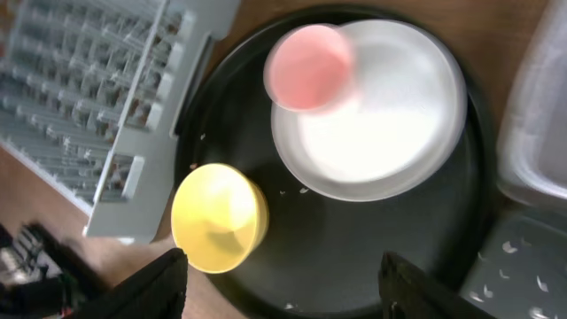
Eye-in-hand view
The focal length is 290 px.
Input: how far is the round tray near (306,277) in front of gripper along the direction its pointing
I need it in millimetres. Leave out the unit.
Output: 162
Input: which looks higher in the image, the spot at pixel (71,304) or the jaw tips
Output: the jaw tips
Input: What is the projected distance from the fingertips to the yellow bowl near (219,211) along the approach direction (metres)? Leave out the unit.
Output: 0.235
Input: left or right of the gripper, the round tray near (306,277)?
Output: right
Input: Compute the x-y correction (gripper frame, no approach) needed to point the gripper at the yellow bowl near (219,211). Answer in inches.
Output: left 3.2 and down 5.6
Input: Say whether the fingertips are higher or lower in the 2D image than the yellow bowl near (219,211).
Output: lower
